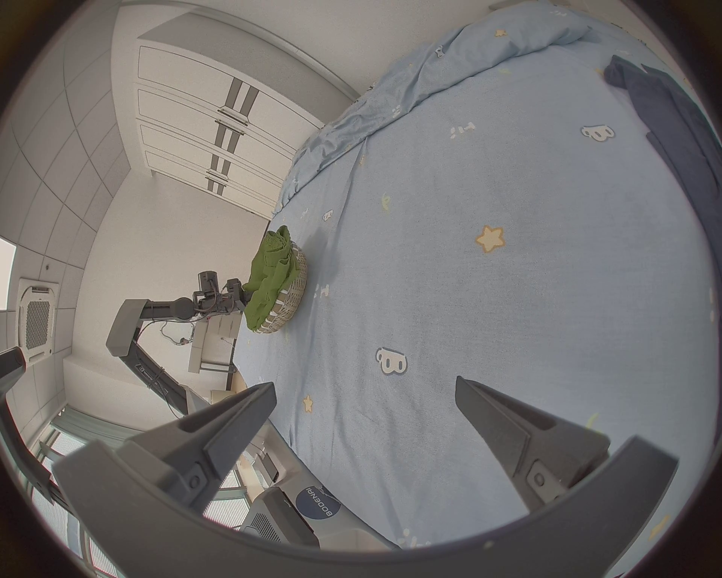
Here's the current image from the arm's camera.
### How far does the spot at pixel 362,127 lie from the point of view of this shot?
Approximately 52.2 cm

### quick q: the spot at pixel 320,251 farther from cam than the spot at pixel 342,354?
Yes

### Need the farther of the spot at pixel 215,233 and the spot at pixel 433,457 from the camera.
The spot at pixel 215,233

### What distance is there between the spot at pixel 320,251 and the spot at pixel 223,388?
Approximately 363.1 cm

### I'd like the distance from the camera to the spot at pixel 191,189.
Approximately 175.3 cm

